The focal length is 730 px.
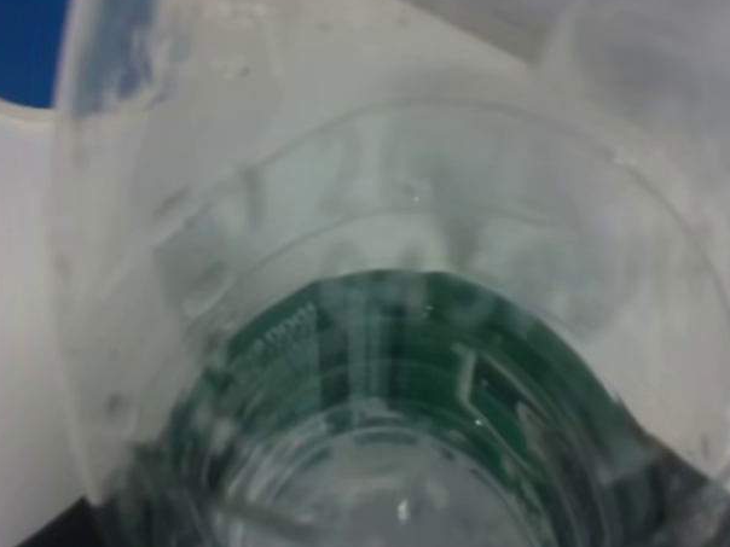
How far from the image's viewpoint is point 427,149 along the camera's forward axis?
27.3 centimetres

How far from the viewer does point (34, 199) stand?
22.9 cm

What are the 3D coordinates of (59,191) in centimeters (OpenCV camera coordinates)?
(-9.2, -2.5, 22.5)

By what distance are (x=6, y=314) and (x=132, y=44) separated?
0.101m

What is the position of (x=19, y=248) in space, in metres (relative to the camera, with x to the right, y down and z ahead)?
(-0.099, -0.007, 0.215)

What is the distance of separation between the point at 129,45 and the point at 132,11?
12 millimetres

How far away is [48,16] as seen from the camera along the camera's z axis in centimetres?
24.3

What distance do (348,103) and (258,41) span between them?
39 mm

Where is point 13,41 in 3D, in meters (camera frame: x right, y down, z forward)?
(-0.114, -0.075, 0.243)

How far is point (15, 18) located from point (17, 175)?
5.2cm

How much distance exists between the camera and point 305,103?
26.7cm

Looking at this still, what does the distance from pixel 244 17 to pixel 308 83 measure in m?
0.032

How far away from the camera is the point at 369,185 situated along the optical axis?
0.865 ft

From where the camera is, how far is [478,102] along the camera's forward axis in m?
0.284

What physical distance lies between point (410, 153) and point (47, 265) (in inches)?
5.07

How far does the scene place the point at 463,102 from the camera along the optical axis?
0.928 ft

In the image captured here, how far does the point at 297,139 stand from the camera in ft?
0.861

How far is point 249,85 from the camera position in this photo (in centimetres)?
26.2
